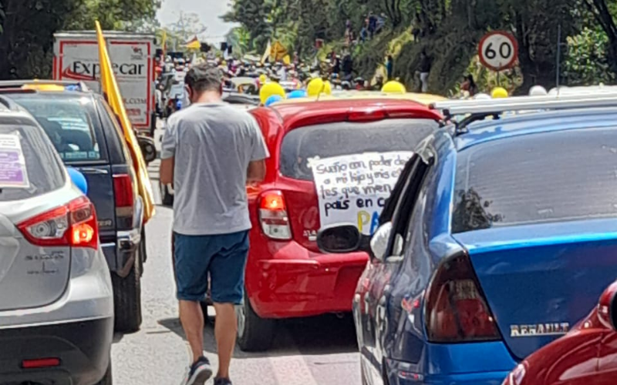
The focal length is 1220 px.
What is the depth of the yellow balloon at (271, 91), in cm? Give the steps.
Edges: (259, 96), (284, 89)
Physical size ≈ 34.8 cm
Size in the image = √((284 - 259)² + (96 - 89)²) = 26 px
Distance = focal length × physical size / size in the image = 1220 × 34.8 / 26 = 1632.9 cm
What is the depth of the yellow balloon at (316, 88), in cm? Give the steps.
Edges: (315, 77), (315, 96)
Physical size ≈ 23.4 cm
Size in the image = 96 - 77 = 19 px
Distance = focal length × physical size / size in the image = 1220 × 23.4 / 19 = 1502.5 cm
